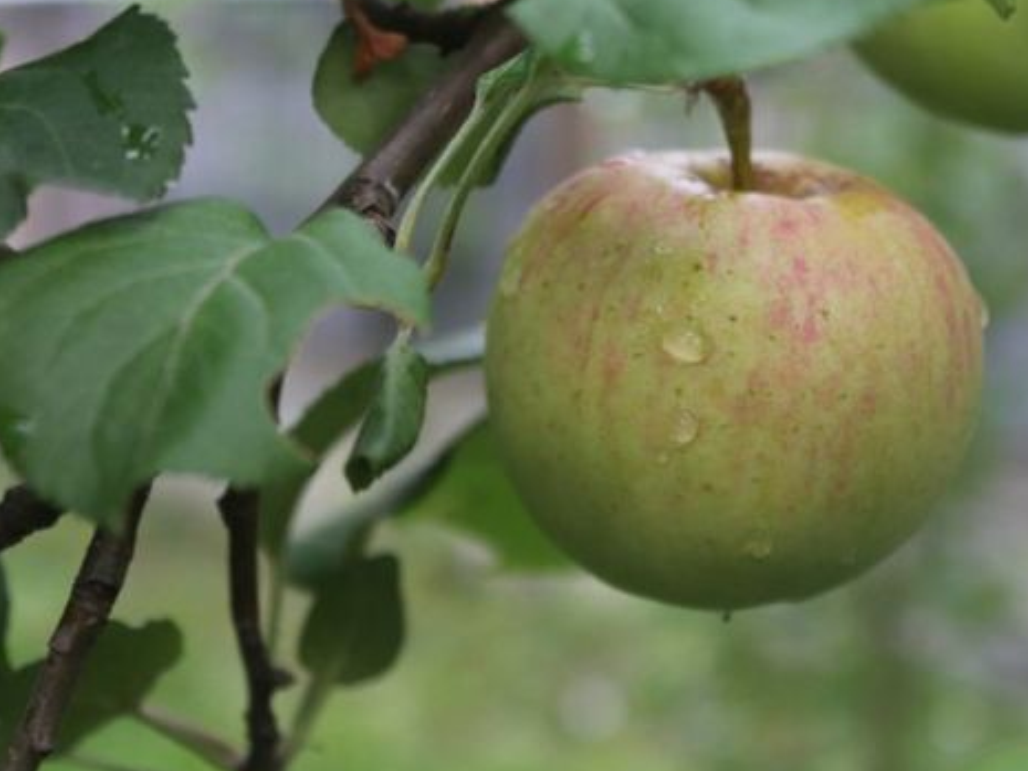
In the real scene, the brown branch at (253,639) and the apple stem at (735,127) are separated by 10.4 cm, point to point.
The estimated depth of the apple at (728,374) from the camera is 46.2 cm.
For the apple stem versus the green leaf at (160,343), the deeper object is the apple stem.
